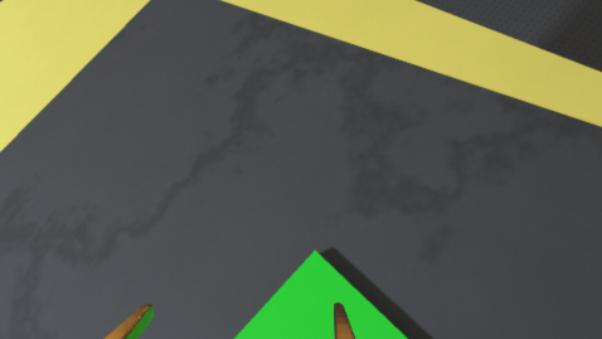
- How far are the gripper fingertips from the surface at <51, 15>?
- 43.4 cm
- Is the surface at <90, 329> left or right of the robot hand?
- left
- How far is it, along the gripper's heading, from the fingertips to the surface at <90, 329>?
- 10.9 cm
